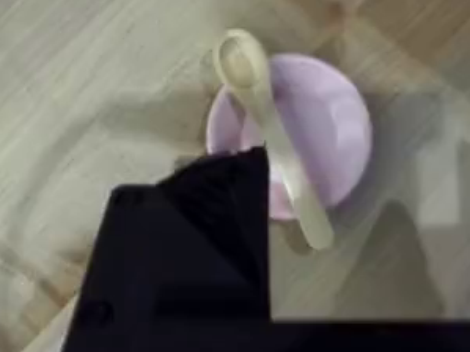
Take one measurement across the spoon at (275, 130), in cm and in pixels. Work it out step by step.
Real size ≈ 11.0 cm
Opposite edges: (227, 33), (331, 243)
Size in pixels = √((331 − 227)² + (243 − 33)²) = 234 px
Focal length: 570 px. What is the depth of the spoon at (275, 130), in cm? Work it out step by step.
Depth = focal length × real size ÷ size in pixels = 570 × 11.0 ÷ 234 = 26.8 cm
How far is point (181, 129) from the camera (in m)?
0.284
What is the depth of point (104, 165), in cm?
28.0
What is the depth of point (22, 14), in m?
0.286
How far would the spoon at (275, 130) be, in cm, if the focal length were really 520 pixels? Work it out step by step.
Depth = focal length × real size ÷ size in pixels = 520 × 11.0 ÷ 234 = 24.4 cm
